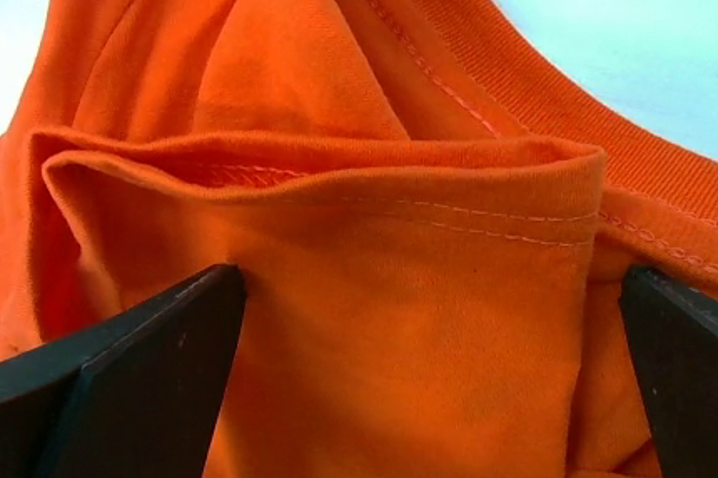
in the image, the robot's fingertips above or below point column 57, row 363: above
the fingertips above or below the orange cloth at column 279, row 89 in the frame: below
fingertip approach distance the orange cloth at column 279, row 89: 0.025 m
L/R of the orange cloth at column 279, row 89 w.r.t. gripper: left
